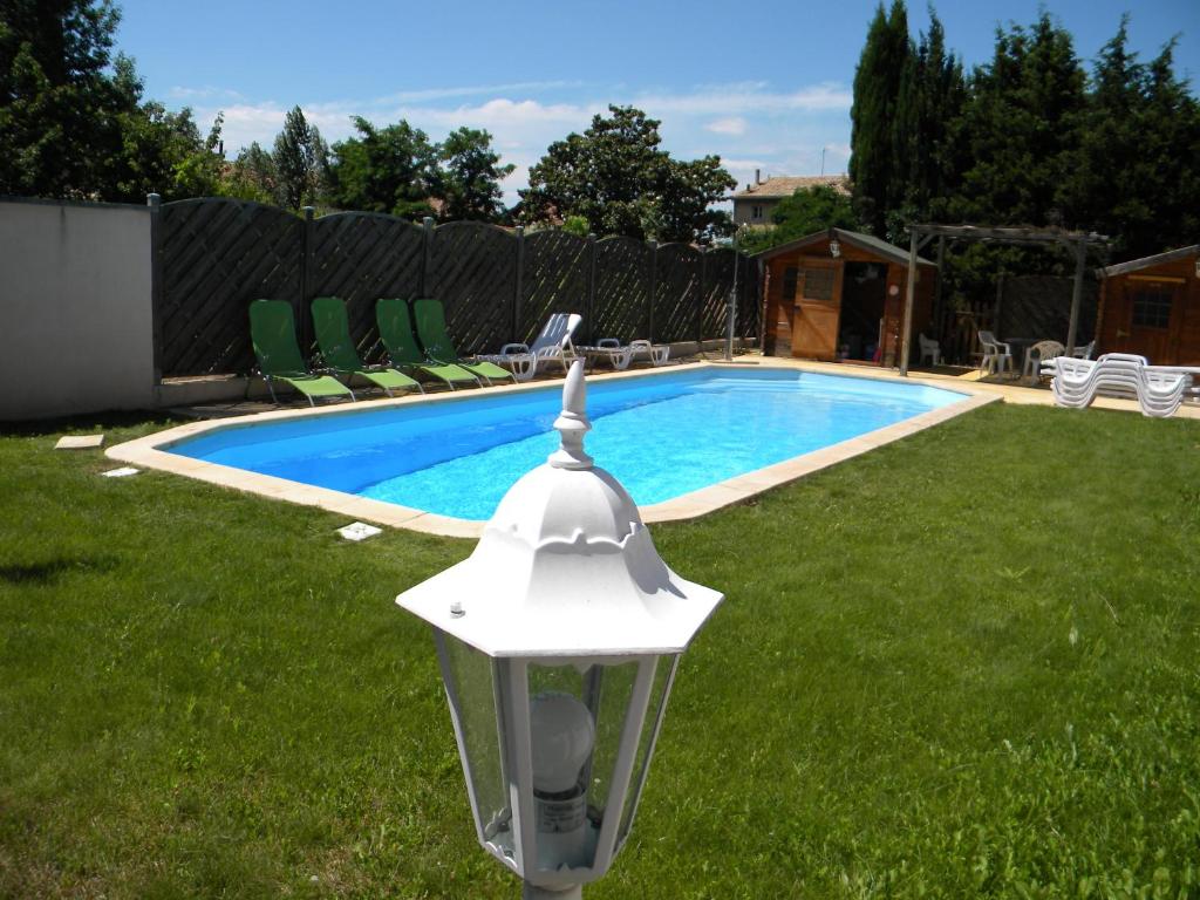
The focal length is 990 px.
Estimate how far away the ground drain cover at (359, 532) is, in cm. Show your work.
Opposite edges: (343, 539), (377, 526)
Actual size ≈ 19.0 cm
Apparent size = sqrt((377 - 343)^2 + (539 - 526)^2) = 36 px
Depth = focal length * actual size / apparent size = 990 * 19.0 / 36 = 522.5 cm
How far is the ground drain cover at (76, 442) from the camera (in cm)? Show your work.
Opposite edges: (55, 443), (103, 441)
Actual size ≈ 35.0 cm
Apparent size = sqrt((103 - 55)^2 + (443 - 441)^2) = 48 px
Depth = focal length * actual size / apparent size = 990 * 35.0 / 48 = 721.9 cm
